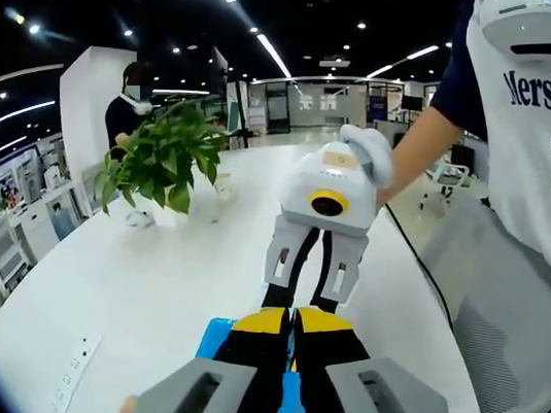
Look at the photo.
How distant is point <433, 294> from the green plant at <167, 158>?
The distance is about 0.599 meters.
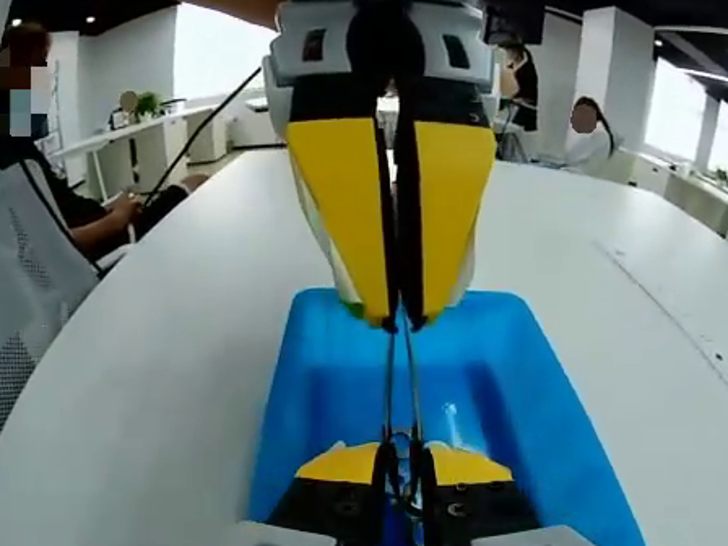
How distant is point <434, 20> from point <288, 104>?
The distance is about 0.068 meters.
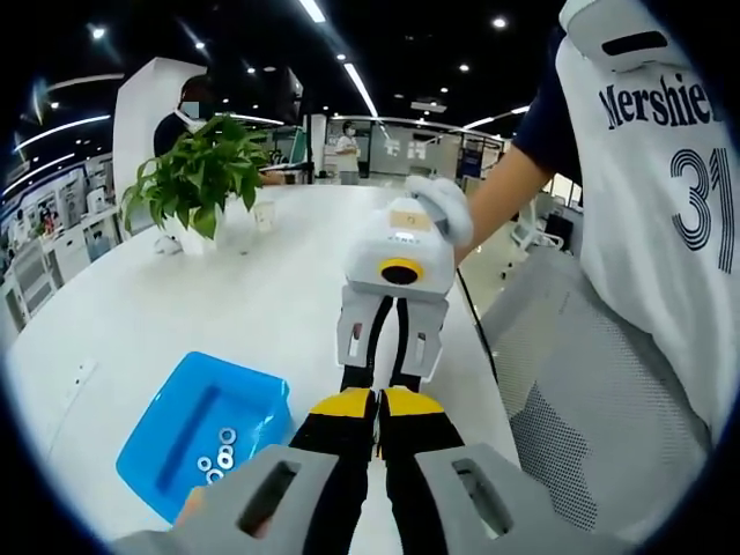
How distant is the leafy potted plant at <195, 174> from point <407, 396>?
The distance is about 0.507 meters.
